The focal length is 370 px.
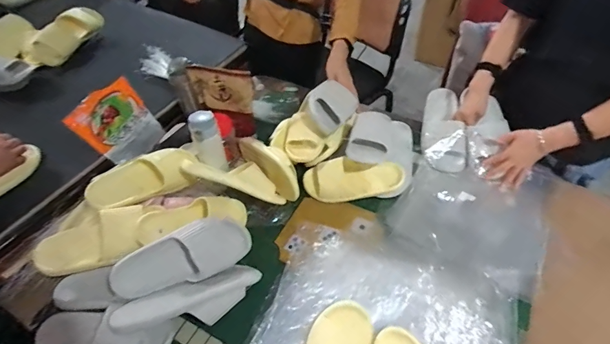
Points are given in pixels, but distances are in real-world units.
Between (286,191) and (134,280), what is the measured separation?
0.374 metres

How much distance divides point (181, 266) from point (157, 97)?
1.710 ft

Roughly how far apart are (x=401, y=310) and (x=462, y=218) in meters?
0.270

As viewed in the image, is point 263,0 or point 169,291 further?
point 263,0

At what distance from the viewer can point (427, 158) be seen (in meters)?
0.944

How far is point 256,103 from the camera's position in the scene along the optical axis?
3.687ft

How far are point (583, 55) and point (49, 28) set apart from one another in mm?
1422

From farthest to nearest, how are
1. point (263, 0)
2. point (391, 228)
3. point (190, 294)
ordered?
point (263, 0), point (391, 228), point (190, 294)

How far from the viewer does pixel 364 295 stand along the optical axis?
0.726 metres

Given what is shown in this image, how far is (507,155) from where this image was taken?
34.68 inches

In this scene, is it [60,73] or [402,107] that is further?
[402,107]

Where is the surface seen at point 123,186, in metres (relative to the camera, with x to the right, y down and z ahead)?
(-0.377, 0.030, 0.773)

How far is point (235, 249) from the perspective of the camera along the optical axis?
76.2cm

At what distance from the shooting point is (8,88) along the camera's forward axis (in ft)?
3.450

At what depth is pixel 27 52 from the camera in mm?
1132

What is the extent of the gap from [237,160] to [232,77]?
0.718 feet

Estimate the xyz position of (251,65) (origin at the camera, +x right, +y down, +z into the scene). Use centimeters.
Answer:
(-17.9, -35.3, 123.4)

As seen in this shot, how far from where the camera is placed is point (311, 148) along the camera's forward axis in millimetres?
931

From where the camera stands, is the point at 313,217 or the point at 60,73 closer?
the point at 313,217

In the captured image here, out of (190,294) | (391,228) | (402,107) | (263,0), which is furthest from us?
(402,107)

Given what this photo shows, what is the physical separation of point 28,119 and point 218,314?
0.983 m

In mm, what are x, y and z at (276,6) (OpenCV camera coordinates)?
(-87, -501, 1122)

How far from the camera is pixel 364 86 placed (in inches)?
55.45
